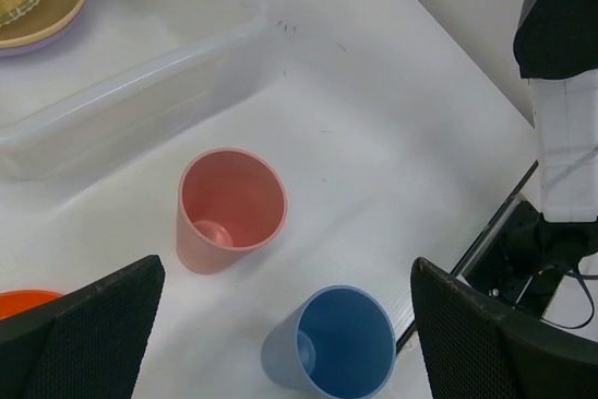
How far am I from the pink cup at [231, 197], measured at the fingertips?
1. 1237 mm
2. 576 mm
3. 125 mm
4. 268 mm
4. 268 mm
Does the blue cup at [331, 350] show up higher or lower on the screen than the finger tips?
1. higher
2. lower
2. lower
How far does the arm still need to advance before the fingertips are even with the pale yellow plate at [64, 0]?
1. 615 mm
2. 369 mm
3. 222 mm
2. 369 mm
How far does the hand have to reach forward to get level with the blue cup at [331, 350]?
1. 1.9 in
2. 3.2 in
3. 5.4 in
2. 3.2 in
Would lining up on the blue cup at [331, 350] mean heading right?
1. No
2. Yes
2. Yes
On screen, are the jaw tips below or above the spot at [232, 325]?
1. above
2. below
1. above
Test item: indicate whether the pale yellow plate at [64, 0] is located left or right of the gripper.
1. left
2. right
1. left
